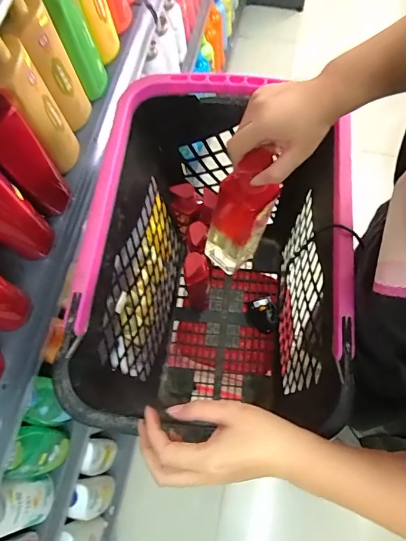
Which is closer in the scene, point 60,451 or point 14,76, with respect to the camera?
point 14,76

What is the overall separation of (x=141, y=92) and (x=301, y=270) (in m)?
0.414

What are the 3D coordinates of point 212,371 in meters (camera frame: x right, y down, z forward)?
(0.024, 0.248, 0.936)

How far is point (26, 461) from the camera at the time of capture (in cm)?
72.5

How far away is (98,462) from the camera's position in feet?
3.272

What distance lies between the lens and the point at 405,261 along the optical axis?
1.097 ft

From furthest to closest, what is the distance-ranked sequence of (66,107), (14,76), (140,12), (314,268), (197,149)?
(140,12), (197,149), (66,107), (314,268), (14,76)

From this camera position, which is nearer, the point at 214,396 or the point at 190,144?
the point at 190,144

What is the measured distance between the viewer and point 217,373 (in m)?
0.919

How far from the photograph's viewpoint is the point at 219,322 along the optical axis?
960 mm

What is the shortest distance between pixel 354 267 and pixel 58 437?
2.222 ft

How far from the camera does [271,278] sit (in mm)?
1007

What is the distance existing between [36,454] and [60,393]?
36.2cm

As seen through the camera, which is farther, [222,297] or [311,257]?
[222,297]

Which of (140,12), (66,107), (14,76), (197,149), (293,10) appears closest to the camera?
(14,76)

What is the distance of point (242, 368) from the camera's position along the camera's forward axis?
0.928m

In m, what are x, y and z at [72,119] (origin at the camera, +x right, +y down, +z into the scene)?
(-0.236, -0.272, 0.753)

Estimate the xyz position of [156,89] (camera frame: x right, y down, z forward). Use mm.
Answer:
(-75, -297, 678)

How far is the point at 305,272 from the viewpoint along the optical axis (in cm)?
70.6

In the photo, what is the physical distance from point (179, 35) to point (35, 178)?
0.812m

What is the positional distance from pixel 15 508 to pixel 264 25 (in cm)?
221.9

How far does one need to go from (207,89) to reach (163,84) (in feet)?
0.242

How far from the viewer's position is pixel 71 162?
738 mm
